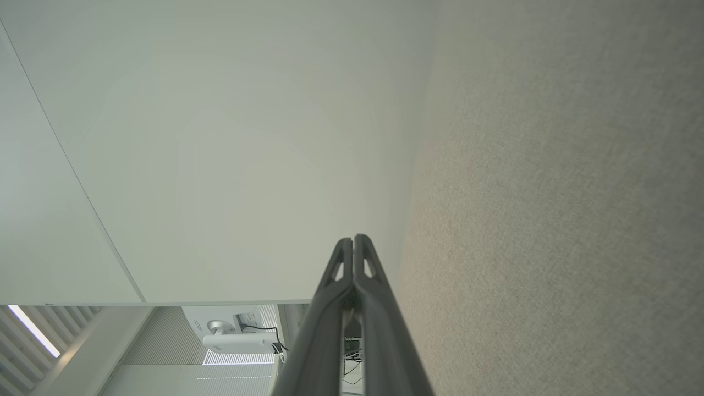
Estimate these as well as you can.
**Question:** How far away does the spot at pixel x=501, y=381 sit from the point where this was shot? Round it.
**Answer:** 21 cm.

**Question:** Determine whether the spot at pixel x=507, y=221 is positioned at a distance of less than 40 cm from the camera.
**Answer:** Yes.

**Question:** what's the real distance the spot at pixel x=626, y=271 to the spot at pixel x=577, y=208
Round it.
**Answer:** 4 cm.

